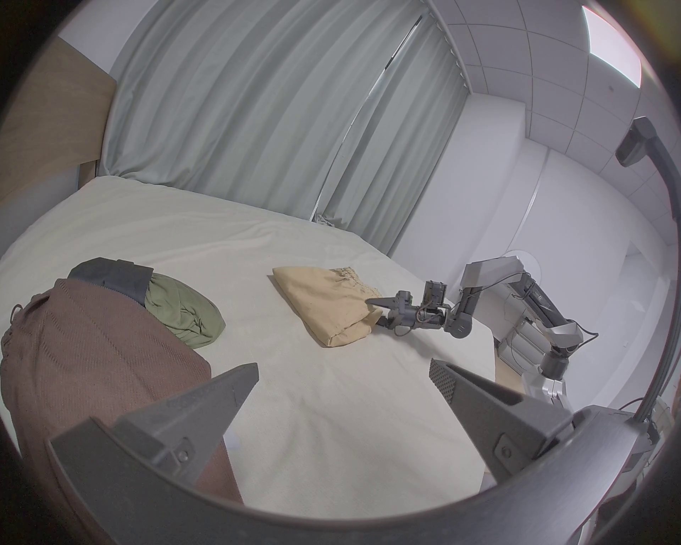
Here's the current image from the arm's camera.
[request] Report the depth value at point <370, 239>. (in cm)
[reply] 199.9
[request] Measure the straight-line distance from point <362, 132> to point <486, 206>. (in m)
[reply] 1.661
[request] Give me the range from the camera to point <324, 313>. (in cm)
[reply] 36.9
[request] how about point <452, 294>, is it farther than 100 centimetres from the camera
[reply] yes
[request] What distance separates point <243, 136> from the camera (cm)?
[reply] 81.8
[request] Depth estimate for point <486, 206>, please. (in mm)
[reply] 1740
